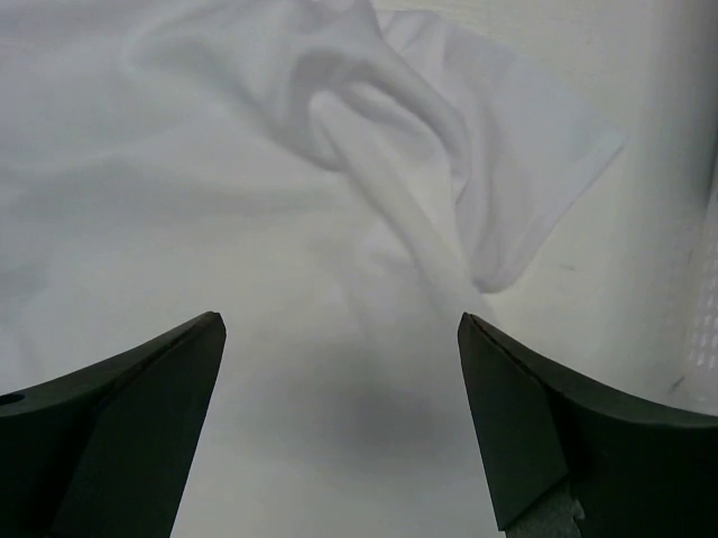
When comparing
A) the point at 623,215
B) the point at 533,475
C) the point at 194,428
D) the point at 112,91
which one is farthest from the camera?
the point at 112,91

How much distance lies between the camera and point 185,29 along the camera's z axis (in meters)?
0.295

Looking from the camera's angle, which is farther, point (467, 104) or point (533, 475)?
point (467, 104)

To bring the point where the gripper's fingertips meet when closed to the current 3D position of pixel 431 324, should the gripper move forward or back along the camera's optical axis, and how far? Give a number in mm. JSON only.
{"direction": "forward", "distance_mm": 131}

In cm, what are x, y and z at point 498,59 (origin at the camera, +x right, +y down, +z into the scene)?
(9.0, -13.9, 28.1)

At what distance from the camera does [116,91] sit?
29.8 cm

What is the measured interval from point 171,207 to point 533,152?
0.787ft

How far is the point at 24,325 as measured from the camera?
0.299 m

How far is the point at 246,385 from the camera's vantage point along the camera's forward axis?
28.7 centimetres

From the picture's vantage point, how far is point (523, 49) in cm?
28.0

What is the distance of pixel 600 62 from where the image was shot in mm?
277

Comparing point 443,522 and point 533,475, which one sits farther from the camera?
point 443,522

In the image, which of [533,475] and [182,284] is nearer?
[533,475]

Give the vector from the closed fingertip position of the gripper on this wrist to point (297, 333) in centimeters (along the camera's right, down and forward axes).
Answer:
(-3.4, 2.1, 13.6)

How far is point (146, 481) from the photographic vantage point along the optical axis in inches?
3.78

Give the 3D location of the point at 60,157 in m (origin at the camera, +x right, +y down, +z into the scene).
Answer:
(-0.206, -0.082, 0.299)

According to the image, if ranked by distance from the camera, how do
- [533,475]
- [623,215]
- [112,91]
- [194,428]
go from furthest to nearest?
[112,91]
[623,215]
[194,428]
[533,475]

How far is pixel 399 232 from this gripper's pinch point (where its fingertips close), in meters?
0.145

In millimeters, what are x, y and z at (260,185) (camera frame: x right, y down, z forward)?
(-65, -60, 290)

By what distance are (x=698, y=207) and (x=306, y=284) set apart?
25.1 cm

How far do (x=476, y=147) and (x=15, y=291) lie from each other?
327 mm

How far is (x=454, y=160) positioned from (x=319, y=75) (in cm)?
10.6

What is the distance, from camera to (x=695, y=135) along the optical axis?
27.2 centimetres

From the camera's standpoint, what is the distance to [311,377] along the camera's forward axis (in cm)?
28.5

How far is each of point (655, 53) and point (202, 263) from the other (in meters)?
0.321

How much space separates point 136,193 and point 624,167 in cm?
31.9

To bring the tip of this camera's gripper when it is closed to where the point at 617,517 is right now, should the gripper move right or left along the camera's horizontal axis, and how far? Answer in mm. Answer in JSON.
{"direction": "right", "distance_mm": 45}
